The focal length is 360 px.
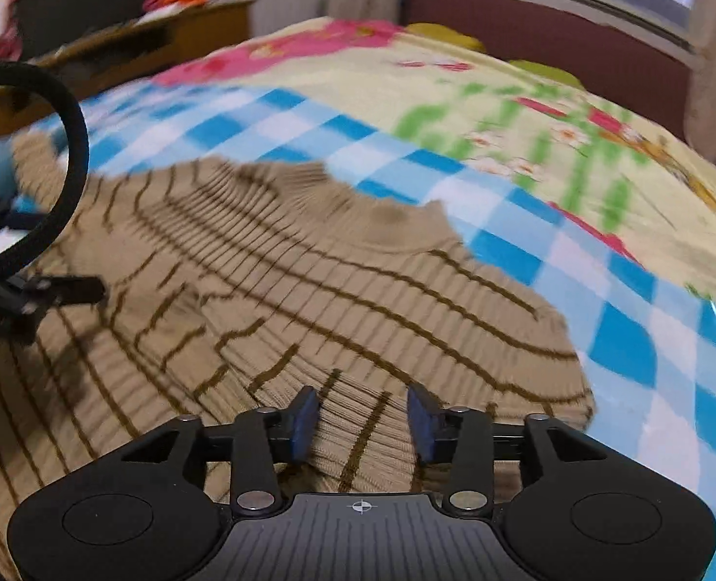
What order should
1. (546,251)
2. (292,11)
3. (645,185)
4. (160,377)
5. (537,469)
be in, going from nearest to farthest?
1. (537,469)
2. (160,377)
3. (546,251)
4. (645,185)
5. (292,11)

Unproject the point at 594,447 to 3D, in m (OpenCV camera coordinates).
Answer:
(0.054, 0.035, 0.064)

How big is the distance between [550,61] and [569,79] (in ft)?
0.665

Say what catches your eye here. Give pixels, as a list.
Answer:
- black cable (77,165)

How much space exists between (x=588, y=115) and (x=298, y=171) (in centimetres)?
64.3

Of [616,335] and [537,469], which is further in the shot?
[616,335]

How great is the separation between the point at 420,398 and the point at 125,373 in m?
0.160

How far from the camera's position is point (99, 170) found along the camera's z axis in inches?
13.12

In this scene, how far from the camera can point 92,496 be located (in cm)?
4.5

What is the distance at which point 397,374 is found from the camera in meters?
0.178

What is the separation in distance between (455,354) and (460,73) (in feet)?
2.363

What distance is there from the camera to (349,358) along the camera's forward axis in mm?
184

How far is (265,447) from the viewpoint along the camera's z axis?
0.075 m

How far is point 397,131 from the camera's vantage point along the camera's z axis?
40.1 centimetres

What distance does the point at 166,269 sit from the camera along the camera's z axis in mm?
226

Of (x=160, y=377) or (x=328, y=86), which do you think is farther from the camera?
(x=328, y=86)

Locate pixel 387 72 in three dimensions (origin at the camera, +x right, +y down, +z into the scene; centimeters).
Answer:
(5.1, -38.8, 56.1)

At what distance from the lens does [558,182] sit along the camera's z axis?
347 mm
